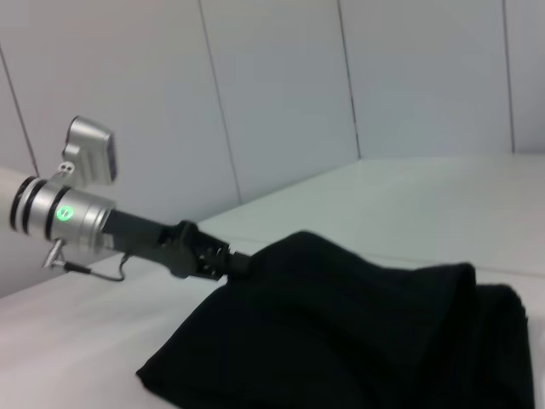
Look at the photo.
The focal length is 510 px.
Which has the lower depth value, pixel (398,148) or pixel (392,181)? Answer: Pixel (392,181).
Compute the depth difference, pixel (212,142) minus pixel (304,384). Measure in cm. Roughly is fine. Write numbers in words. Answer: Seventy-one centimetres.
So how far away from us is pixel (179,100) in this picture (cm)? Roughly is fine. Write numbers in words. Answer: One hundred six centimetres.
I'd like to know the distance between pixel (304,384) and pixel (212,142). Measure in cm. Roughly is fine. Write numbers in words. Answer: Seventy-eight centimetres.
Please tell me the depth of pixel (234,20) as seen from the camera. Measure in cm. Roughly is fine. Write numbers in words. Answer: One hundred twelve centimetres.
